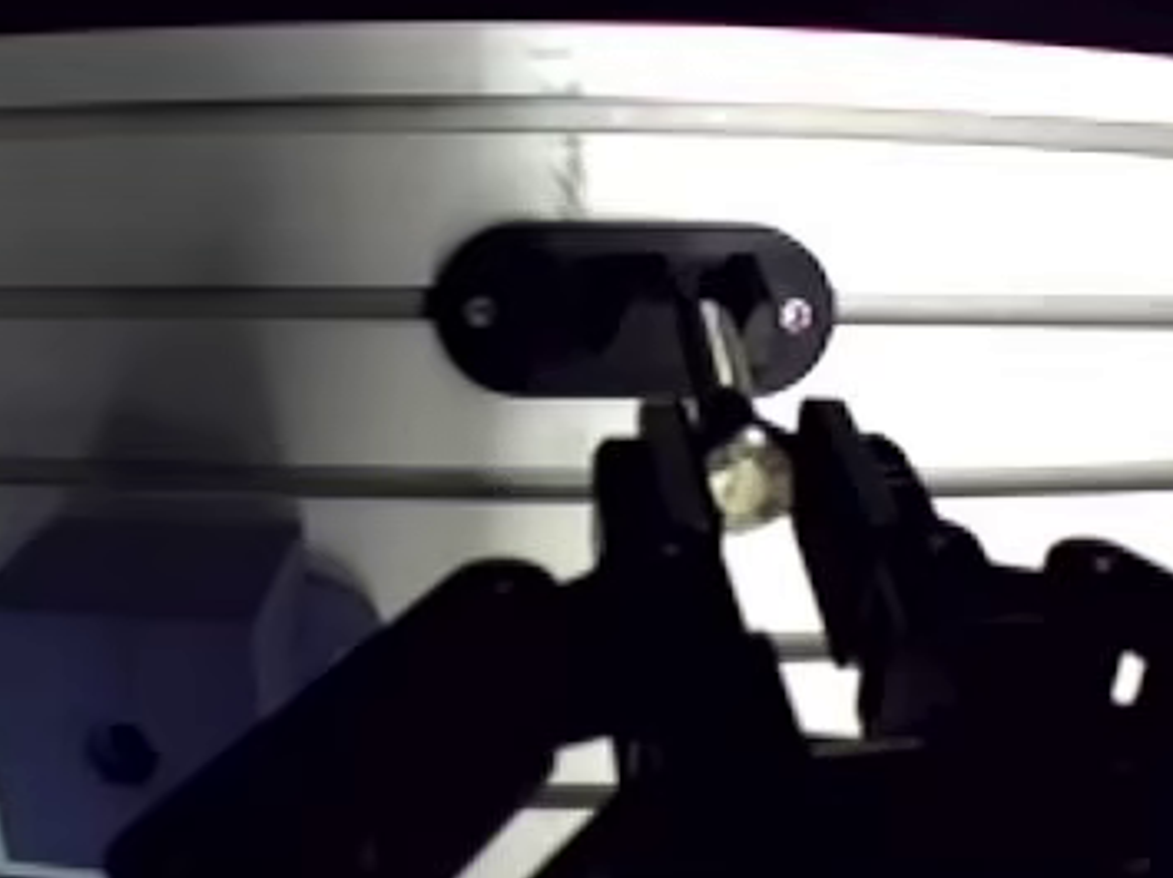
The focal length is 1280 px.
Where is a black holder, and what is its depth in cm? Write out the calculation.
Position in the image: (568, 313)
Edges: (422, 311), (836, 311)
Span in the image = 836 - 422 = 414 px
Actual span ~ 10.7 cm
Distance from the camera = focal length * actual span / span in the image = 1280 * 10.7 / 414 = 33.1 cm
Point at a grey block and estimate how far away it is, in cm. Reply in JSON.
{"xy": [130, 641], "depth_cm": 28.0}
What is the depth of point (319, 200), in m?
0.331
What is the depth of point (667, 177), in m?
0.329
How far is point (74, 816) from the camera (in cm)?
28.9
